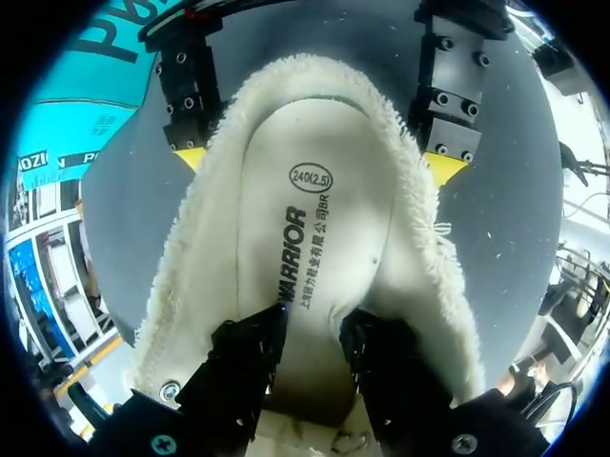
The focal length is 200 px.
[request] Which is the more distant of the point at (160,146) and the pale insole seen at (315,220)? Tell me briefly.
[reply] The more distant is the point at (160,146).
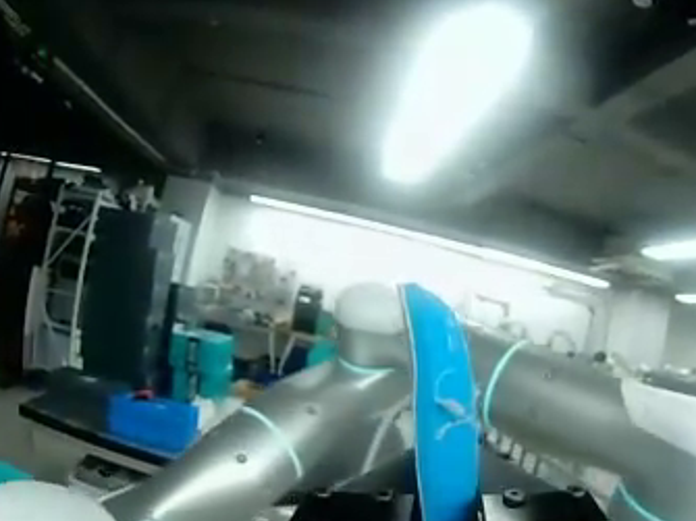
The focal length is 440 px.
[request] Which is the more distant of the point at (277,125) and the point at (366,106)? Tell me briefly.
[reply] The more distant is the point at (277,125).
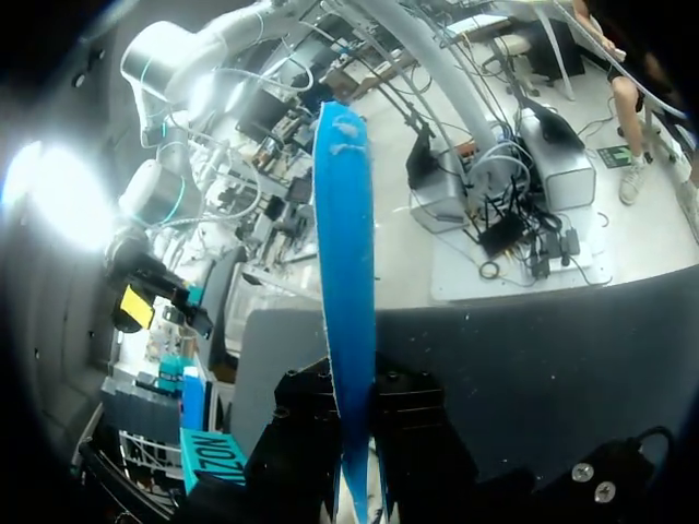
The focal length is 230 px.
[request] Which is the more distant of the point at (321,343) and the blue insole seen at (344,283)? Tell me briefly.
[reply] The more distant is the point at (321,343).
